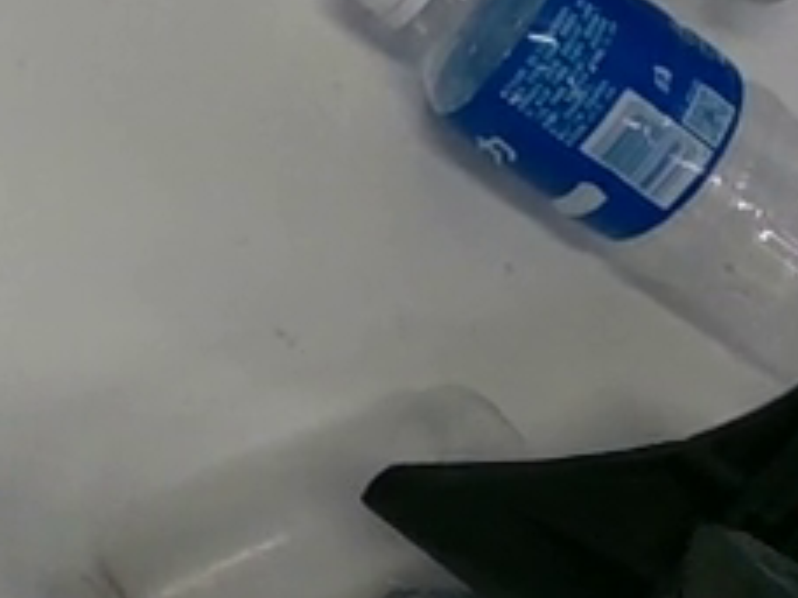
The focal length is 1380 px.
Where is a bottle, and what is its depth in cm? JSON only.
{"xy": [715, 201], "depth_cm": 39.4}
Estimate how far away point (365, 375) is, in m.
0.41
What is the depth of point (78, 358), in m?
0.38
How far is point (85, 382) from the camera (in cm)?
38.1
